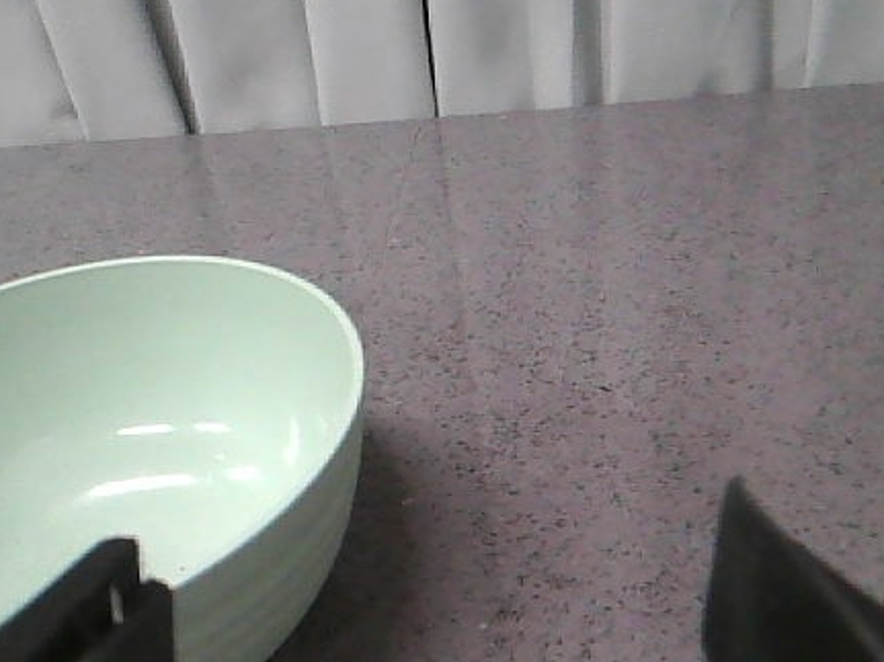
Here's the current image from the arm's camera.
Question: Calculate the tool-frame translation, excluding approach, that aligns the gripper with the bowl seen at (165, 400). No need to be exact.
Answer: Left: 11 cm, down: 10 cm

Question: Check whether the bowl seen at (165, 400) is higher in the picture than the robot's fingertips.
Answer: Yes

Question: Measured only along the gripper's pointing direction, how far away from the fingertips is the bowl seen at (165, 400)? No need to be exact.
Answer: 27 cm

